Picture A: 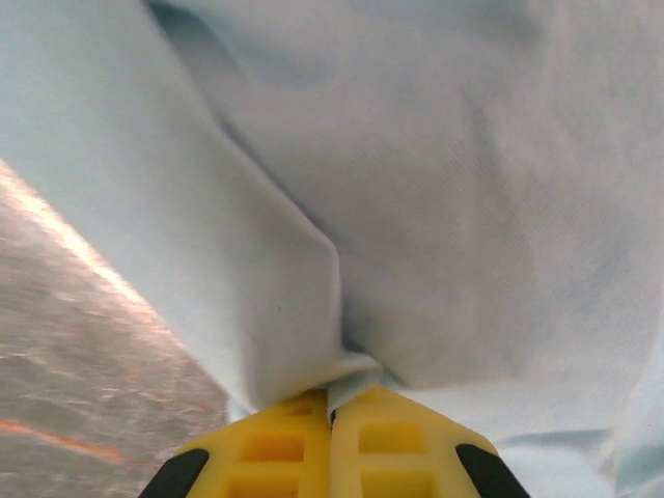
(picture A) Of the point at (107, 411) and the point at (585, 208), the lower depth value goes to the point at (585, 208).
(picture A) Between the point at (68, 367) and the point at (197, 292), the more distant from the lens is the point at (68, 367).
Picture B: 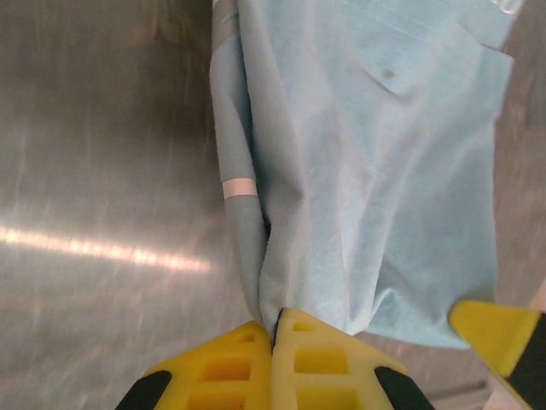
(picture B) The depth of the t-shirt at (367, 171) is 7.6 inches.
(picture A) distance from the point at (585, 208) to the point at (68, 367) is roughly 5.7 inches
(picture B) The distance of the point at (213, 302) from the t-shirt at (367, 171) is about 4.7 inches.
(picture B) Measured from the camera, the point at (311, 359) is 2.6 inches away.
